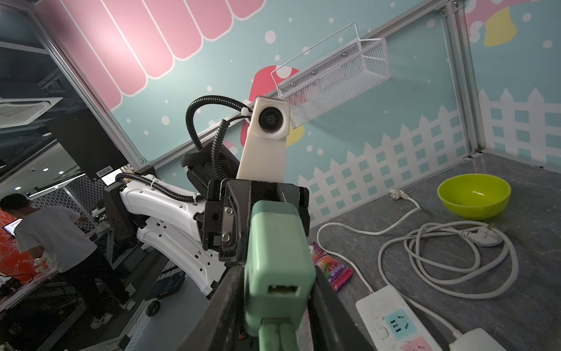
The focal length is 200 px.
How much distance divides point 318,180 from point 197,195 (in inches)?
17.73

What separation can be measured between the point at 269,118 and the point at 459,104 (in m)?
0.718

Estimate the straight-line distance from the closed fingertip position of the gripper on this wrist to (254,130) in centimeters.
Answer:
11.7

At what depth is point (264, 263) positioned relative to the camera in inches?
2.86

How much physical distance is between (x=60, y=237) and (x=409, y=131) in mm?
2922

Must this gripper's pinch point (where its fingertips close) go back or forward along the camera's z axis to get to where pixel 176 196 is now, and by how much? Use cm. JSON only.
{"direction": "forward", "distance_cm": 25.7}

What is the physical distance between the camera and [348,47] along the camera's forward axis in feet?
1.730

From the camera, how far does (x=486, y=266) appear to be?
0.336m

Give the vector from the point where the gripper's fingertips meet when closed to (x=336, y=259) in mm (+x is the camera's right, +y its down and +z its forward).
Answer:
(157, 165, 415)

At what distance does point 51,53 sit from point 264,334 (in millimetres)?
886

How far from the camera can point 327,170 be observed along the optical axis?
2.223ft

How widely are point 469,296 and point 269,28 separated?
69.1 centimetres

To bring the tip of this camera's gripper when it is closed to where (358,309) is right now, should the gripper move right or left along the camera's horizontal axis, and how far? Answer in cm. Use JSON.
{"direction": "right", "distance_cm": 15.1}

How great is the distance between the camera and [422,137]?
637 mm

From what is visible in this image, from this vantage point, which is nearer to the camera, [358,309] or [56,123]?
[358,309]

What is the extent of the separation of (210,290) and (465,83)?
0.829m

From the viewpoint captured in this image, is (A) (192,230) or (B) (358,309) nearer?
(A) (192,230)

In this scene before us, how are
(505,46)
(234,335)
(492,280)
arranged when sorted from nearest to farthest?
1. (234,335)
2. (492,280)
3. (505,46)

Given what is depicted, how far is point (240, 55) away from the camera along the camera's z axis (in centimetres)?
57.0

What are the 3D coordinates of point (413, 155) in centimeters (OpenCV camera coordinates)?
(46.1, -4.6, 65.6)

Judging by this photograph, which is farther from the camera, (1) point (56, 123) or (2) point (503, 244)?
(1) point (56, 123)

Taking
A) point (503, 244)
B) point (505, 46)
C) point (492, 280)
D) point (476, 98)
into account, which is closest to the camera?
point (492, 280)

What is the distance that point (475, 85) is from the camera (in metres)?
0.555

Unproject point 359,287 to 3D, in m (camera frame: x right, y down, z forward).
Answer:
(0.181, 0.236, 0.422)

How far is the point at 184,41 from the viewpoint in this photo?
0.564 metres

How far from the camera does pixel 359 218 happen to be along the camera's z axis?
59.6 centimetres

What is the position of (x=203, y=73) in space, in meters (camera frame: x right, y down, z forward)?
(-0.216, -0.270, 0.589)
